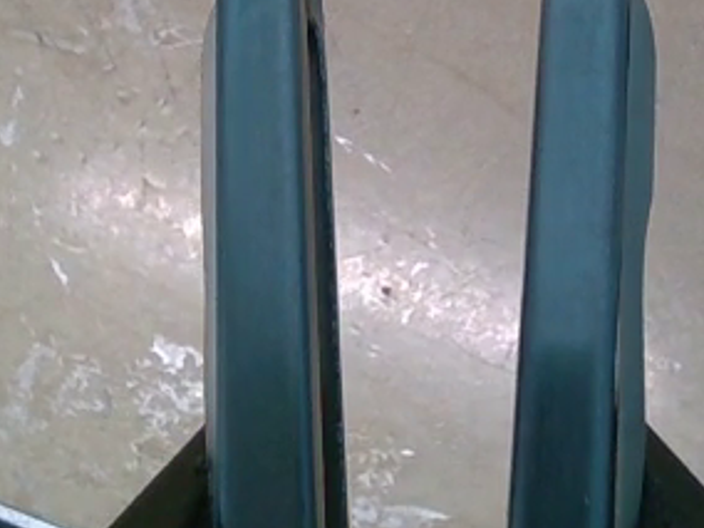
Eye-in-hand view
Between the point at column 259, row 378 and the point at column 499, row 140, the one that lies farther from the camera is the point at column 499, row 140.
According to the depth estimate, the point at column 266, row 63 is 3 inches from the camera.
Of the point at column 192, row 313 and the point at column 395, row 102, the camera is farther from the point at column 192, row 313.
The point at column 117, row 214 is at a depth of 11 inches.
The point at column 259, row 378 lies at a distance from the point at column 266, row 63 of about 1 inch.
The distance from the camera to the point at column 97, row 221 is 12 inches.
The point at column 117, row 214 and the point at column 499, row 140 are 5 inches apart.
